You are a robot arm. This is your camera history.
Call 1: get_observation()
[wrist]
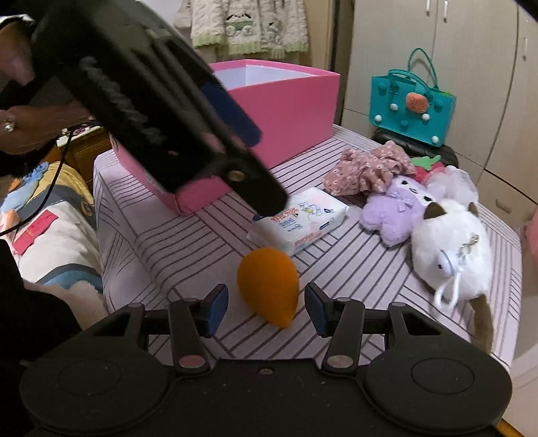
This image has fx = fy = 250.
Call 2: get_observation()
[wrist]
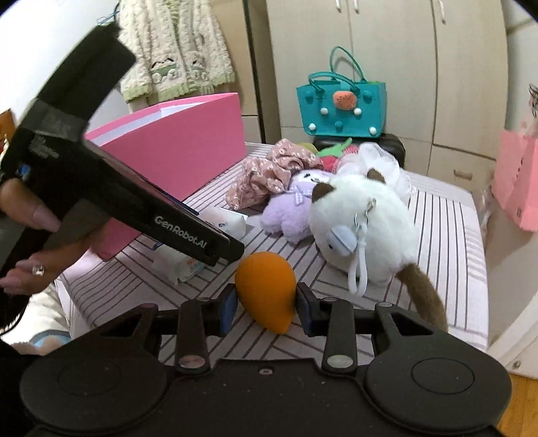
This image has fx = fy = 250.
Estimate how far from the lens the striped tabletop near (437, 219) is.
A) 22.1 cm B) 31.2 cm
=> A
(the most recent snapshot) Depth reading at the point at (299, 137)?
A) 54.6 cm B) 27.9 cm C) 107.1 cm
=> C
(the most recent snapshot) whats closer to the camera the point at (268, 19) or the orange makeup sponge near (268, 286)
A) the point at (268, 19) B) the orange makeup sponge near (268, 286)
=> B
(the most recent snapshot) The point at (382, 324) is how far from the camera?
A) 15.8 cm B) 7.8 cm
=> B
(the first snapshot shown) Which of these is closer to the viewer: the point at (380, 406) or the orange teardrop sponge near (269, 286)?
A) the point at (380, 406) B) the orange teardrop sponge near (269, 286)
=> A
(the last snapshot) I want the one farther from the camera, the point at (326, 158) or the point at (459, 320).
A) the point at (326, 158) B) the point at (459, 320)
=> A
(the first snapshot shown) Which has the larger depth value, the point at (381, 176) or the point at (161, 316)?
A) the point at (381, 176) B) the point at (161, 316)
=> A
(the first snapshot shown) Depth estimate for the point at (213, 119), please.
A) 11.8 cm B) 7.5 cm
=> B
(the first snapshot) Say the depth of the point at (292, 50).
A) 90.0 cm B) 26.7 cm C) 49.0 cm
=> A
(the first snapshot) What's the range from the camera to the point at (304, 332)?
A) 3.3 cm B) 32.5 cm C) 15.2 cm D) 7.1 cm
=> C
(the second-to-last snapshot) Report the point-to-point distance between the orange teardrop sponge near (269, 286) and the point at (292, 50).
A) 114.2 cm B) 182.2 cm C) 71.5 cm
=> A
